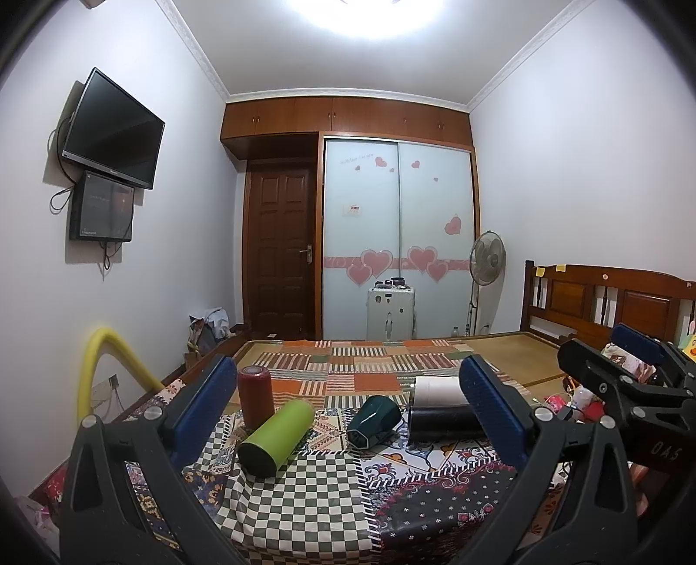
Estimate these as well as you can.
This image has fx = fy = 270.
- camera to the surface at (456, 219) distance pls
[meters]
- 2.370m
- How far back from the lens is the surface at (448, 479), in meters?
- 0.281m
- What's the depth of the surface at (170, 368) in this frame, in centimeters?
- 146.7cm
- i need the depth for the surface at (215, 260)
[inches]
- 92.9in
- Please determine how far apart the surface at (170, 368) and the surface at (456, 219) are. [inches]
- 106.5in
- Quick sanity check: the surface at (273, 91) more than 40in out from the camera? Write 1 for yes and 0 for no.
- 1
